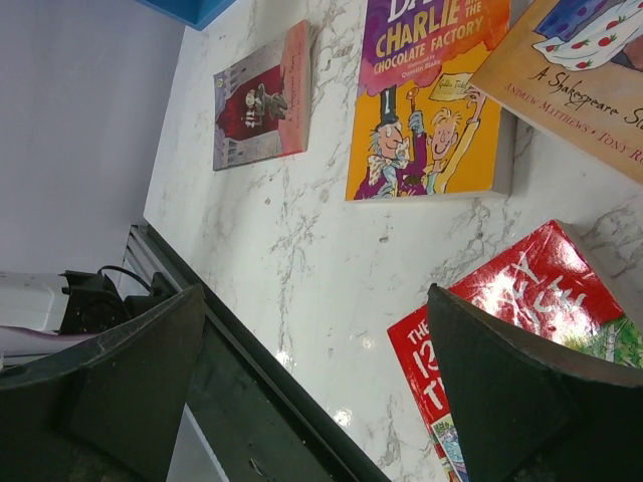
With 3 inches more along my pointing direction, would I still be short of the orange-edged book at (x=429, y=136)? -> Yes.
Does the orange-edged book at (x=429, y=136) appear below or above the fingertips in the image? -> Above.
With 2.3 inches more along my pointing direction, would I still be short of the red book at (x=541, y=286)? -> No.
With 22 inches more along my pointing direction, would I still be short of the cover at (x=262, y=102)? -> No.
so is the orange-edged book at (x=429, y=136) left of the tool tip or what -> No.
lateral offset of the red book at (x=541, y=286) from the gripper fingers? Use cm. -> 11.2 centimetres right.
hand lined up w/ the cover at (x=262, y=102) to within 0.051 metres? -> No.
